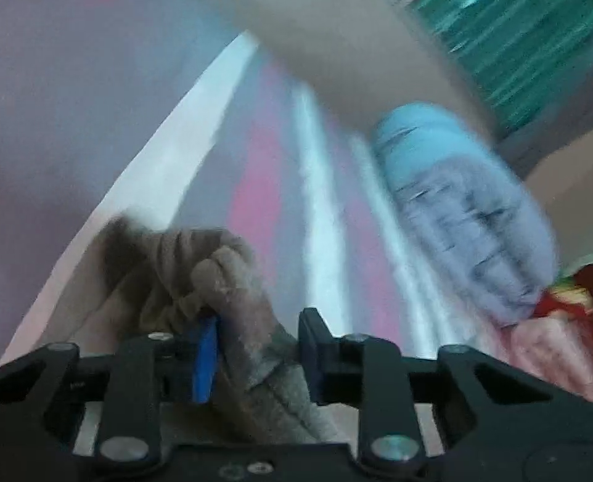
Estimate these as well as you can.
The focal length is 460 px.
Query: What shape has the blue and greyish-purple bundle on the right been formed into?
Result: It has been formed into a thick, rounded roll.
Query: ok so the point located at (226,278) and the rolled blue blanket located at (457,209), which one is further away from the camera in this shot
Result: the rolled blue blanket
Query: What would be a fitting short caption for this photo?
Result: A black gripper reaches toward crumpled soft fabric on a striped surface.
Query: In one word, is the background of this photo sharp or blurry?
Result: Blurry
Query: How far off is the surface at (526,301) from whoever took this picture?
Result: 1111 mm
